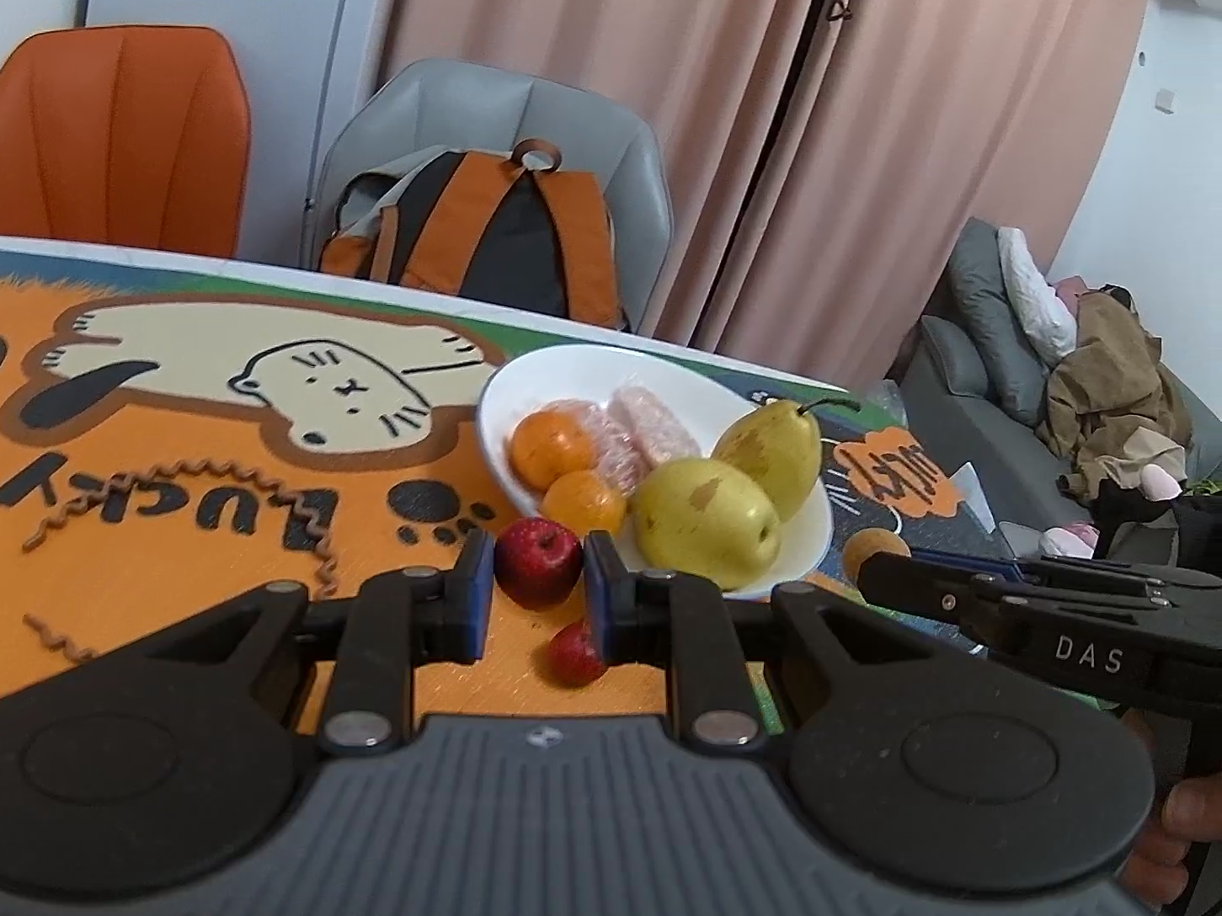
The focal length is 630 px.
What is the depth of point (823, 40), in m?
1.317
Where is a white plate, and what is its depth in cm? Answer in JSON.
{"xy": [555, 372], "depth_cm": 38.2}
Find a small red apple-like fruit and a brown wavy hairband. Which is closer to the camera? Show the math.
Small red apple-like fruit: pixel (536, 558), depth ≈ 13.6 cm
Brown wavy hairband: pixel (190, 467), depth ≈ 27.2 cm
Comparison: 13.6 < 27.2
Answer: small red apple-like fruit
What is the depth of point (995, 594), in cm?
13.6
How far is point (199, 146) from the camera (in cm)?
79.3
